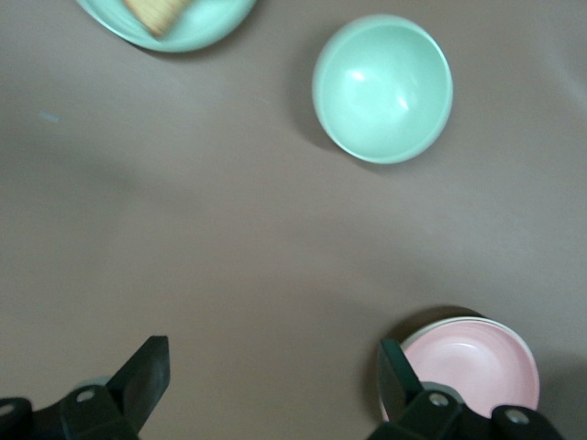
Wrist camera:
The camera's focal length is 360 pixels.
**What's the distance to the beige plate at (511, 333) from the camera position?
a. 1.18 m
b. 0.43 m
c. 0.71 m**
b

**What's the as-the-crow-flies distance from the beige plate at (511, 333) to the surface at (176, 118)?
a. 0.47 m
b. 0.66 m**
a

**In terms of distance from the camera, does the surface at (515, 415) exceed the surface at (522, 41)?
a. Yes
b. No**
b

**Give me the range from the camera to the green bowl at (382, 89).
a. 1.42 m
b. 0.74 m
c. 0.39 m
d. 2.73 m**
c

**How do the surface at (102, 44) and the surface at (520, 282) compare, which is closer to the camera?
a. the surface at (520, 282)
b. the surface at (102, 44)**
b

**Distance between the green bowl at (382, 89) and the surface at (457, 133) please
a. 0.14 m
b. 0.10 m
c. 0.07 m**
b

